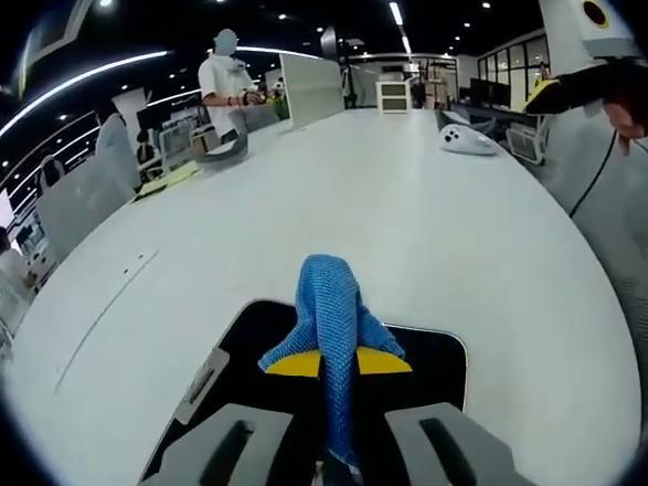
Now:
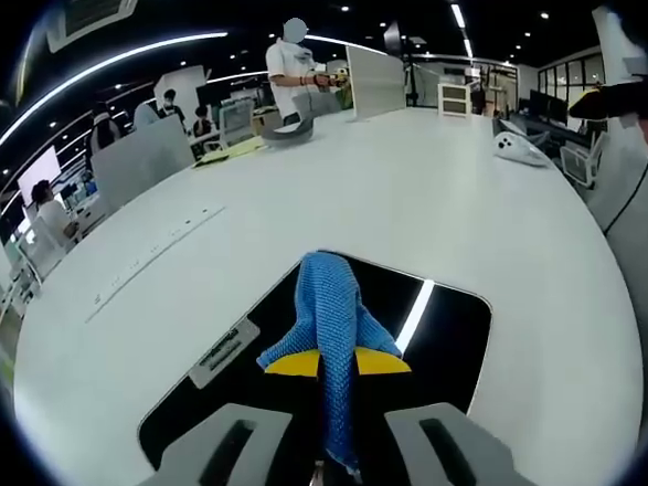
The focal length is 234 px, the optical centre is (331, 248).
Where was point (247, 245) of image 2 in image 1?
[182, 299]
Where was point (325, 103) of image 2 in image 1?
[262, 115]
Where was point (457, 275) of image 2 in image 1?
[418, 308]
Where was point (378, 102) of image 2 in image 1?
[314, 108]
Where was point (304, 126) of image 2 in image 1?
[238, 144]
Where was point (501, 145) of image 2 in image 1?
[448, 138]
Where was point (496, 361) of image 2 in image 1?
[475, 404]
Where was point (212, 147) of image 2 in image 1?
[156, 174]
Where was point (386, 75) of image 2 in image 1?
[323, 80]
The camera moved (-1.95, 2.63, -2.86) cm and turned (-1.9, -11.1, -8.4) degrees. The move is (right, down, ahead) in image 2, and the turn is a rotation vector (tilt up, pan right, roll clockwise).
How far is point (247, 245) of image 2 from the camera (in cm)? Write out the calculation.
Match in image 1: (182, 299)
Lens distortion: too large to triangulate
Depth ≈ 24.3 cm
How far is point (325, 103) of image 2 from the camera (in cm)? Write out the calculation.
Match in image 1: (262, 115)
Lens distortion: too large to triangulate
Depth ≈ 139.1 cm
